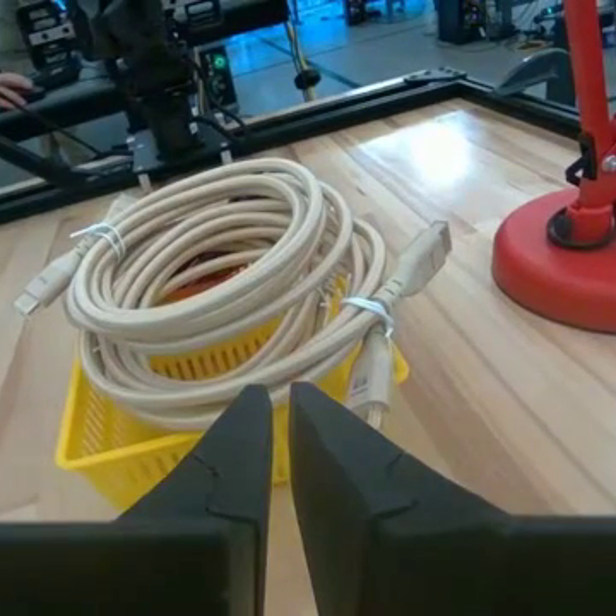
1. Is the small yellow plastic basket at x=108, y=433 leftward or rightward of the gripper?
Left.
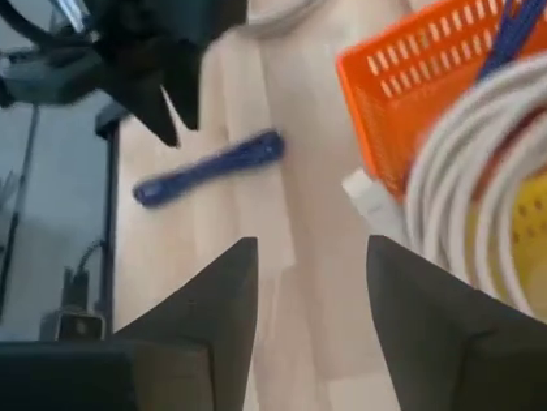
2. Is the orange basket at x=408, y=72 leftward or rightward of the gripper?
Right.
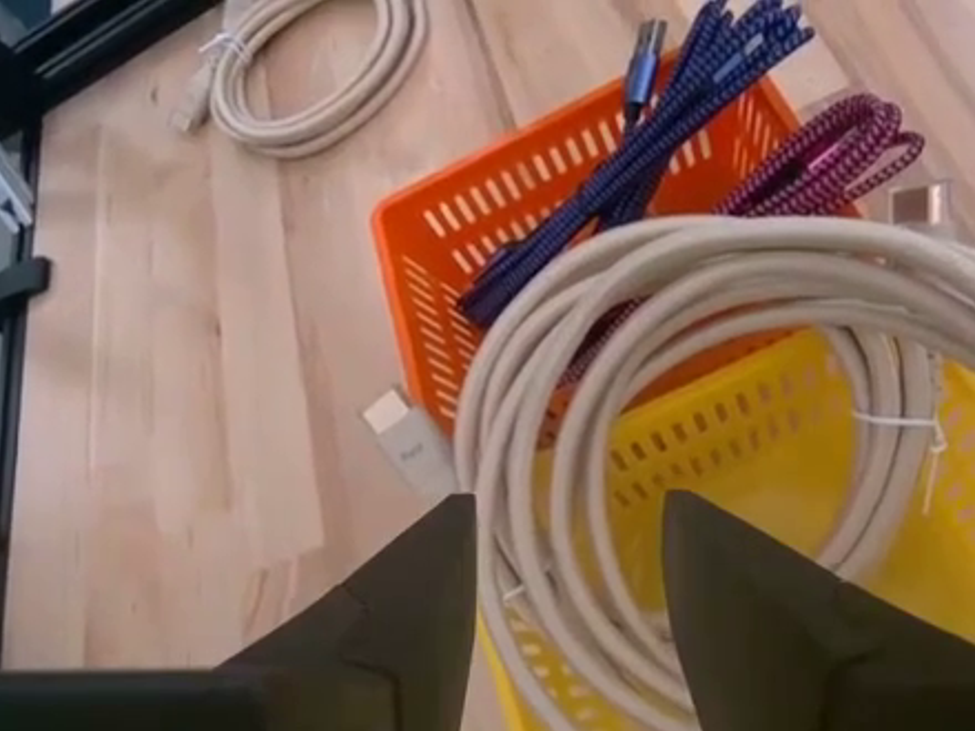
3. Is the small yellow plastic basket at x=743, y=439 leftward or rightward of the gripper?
Right.
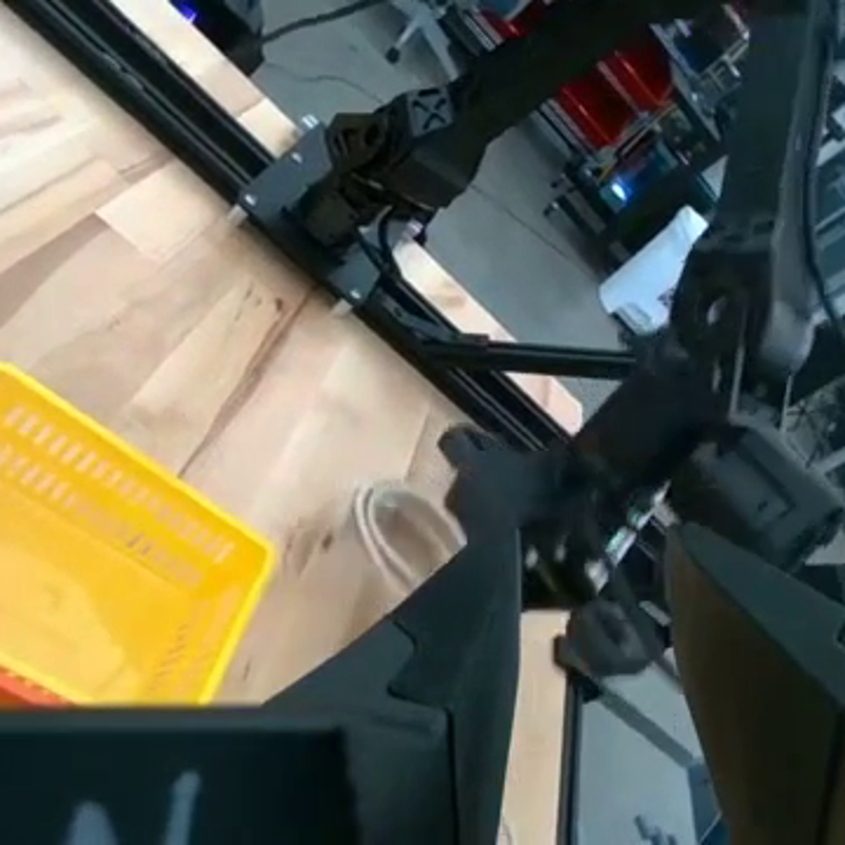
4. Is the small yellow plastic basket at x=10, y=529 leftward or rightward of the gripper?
Left.
